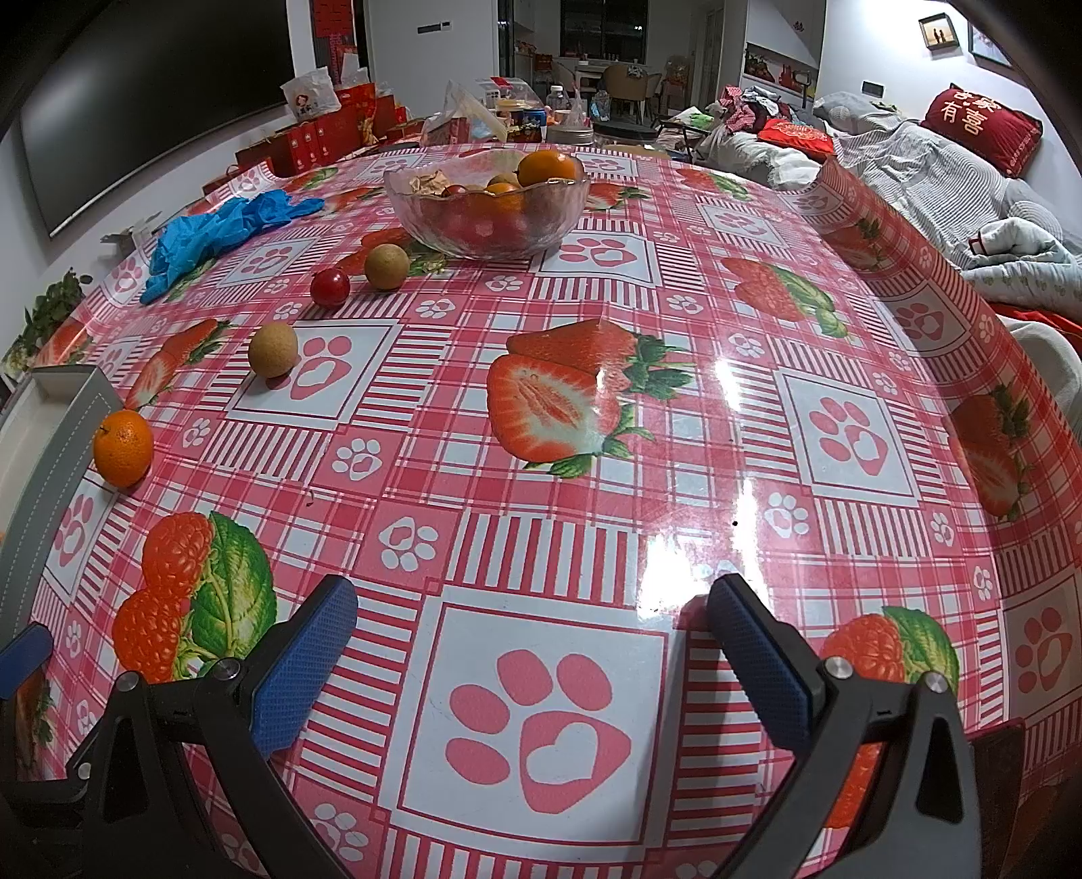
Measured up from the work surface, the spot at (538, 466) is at 0 cm.
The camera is 11 cm above the work surface.
